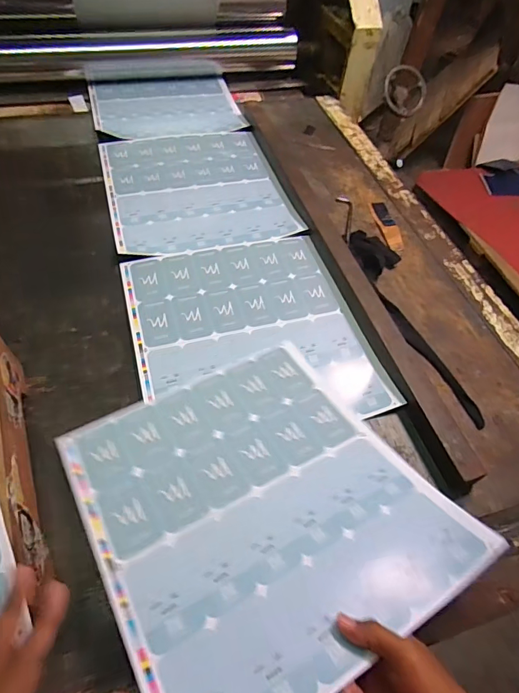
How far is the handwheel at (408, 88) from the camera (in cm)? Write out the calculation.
Opposite edges: (405, 64), (405, 118)
Actual span ~ 14.2 cm
Apparent span = 118 - 64 = 54 px
Focal length ~ 430 px
Depth = focal length * actual span / apparent span = 430 * 14.2 / 54 = 113.1 cm
